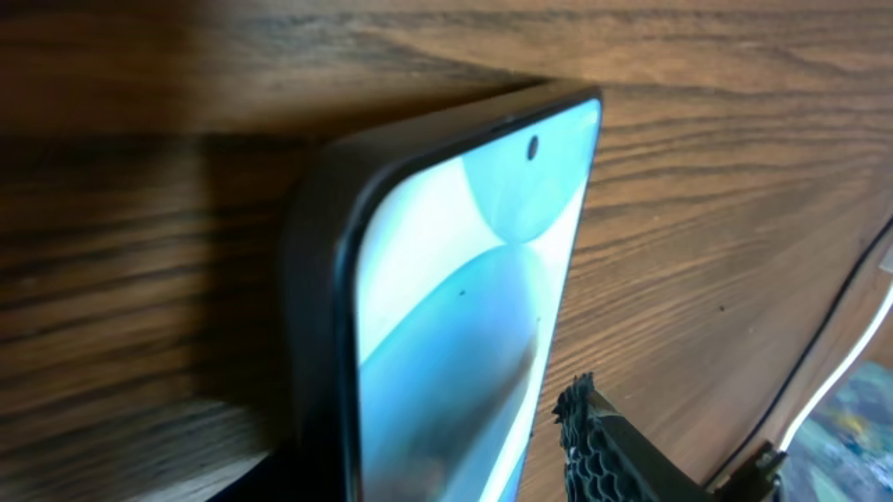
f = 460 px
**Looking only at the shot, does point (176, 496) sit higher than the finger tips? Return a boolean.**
False

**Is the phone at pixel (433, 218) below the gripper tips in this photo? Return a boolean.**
False

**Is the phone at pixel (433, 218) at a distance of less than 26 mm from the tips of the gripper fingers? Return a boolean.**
False

